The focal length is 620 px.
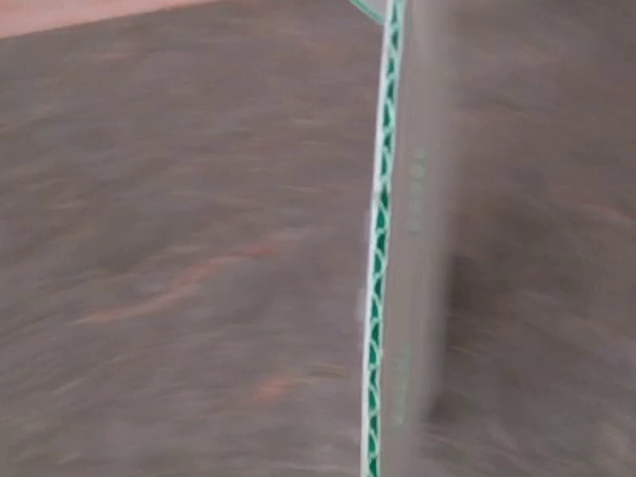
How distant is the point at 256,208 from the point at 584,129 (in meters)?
0.226

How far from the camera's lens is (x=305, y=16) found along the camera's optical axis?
527 millimetres

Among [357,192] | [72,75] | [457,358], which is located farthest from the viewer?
[72,75]

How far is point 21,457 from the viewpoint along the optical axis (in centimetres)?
44.3

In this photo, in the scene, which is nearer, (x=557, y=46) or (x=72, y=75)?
(x=557, y=46)

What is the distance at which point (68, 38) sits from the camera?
68.4 cm

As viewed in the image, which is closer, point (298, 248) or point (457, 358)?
point (457, 358)

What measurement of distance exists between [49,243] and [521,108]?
0.392 m

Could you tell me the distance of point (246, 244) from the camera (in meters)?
0.439

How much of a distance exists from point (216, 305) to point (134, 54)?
12.04 inches

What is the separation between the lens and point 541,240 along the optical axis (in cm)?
34.2

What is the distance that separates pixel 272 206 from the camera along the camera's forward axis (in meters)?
0.445

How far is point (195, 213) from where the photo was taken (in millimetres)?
477

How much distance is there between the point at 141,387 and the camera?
423mm

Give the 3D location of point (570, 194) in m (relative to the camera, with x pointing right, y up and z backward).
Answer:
(0.145, 0.026, -0.346)

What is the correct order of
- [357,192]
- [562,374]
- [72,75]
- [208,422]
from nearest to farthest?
[562,374] < [208,422] < [357,192] < [72,75]

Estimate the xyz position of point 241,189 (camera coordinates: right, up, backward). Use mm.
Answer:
(-55, 35, -467)

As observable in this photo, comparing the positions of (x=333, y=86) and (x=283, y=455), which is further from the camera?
(x=333, y=86)

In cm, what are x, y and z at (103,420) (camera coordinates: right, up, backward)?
(-14.4, -12.4, -42.4)

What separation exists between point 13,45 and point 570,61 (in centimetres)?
60.9

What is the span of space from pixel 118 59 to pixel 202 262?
276 mm

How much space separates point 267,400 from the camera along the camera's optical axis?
37.4 centimetres

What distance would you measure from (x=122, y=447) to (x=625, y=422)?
0.307 metres
